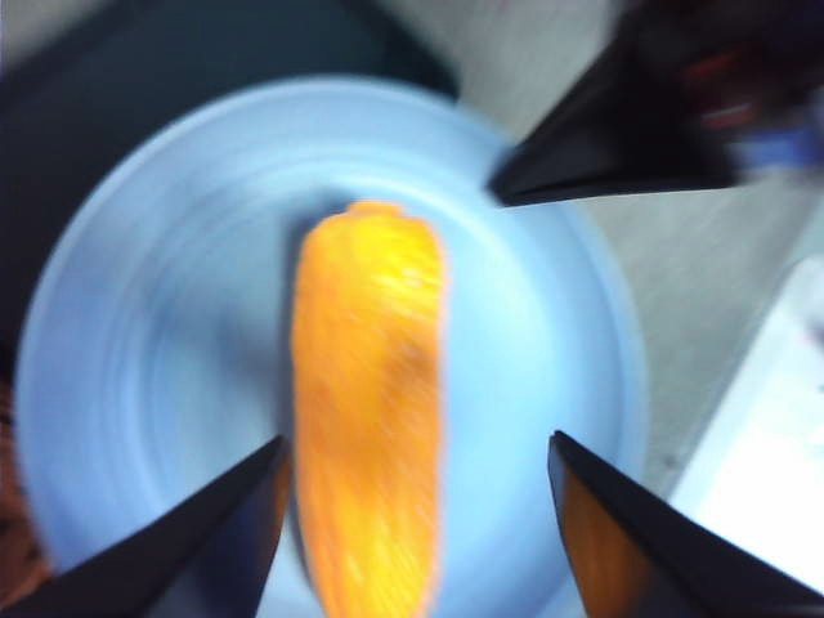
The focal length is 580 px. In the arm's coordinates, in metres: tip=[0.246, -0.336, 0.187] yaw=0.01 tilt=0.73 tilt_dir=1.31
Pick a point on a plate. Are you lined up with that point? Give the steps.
Plate: at (156, 370)
Where the gripper would land if lowered straight down: (372, 474)
Offset right in the picture ≈ -0.073 m
Offset up in the picture ≈ 0.035 m
Picture right, in the arm's axes = (cos(yaw), sin(yaw)) = (cos(0.01), sin(0.01)) = (1.000, 0.010)
Picture up, in the arm's axes = (-sin(yaw), cos(yaw)) = (-0.010, 1.000)
Move = offset right × picture right + offset up × picture up = -0.073 × (1.000, 0.010) + 0.035 × (-0.010, 1.000) = (-0.073, 0.034) m
Goal = tip + move = (0.246, -0.336) + (-0.073, 0.034) = (0.173, -0.302) m
Length of the move = √((-0.073)² + 0.034²) = 0.081 m
Lined up (within 0.02 m)? 0.081 ≥ 0.02, so no
